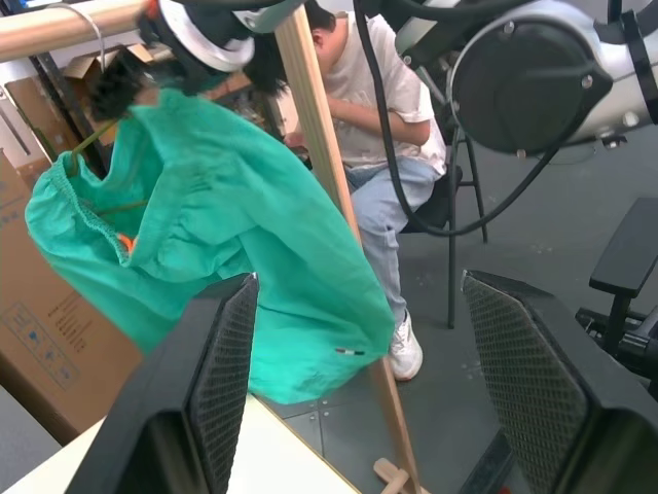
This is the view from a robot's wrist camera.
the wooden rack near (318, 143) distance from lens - 471 millimeters
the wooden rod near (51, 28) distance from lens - 319 millimeters
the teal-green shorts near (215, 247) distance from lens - 368 millimeters
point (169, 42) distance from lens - 259 millimeters
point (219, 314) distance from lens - 76 millimeters
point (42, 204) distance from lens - 339 millimeters
